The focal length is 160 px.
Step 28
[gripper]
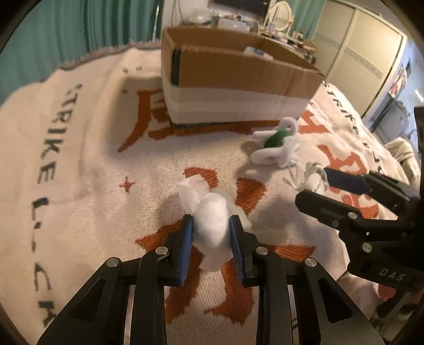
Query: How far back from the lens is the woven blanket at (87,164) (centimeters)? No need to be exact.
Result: About 16 centimetres
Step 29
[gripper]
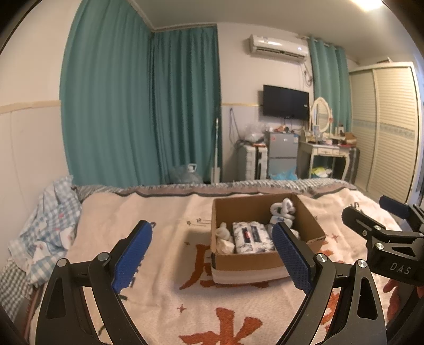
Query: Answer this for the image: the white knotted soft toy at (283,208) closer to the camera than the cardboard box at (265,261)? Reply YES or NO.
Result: NO
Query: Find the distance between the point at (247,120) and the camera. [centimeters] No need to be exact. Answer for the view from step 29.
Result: About 205 centimetres
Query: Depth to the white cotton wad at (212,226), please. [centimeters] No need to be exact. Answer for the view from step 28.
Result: About 11 centimetres
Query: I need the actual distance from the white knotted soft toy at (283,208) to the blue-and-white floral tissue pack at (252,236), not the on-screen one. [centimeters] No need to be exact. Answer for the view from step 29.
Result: About 10 centimetres
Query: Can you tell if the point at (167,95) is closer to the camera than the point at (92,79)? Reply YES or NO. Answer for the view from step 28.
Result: YES
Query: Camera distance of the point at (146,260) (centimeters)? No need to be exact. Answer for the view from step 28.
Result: About 7 centimetres
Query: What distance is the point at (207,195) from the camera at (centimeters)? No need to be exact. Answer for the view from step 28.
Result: About 12 centimetres
